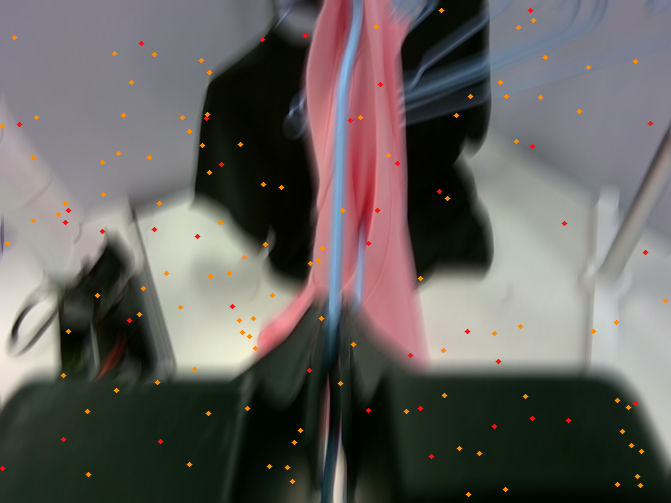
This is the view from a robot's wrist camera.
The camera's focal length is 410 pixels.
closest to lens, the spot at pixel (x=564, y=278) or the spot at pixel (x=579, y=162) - The spot at pixel (x=564, y=278).
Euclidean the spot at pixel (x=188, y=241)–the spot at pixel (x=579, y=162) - 0.69 m.
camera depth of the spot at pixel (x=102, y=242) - 0.48 m.
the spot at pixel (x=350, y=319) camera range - 0.12 m.
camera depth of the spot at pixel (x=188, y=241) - 0.69 m.
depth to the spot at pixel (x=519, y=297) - 0.57 m.
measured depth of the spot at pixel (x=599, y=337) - 0.49 m.
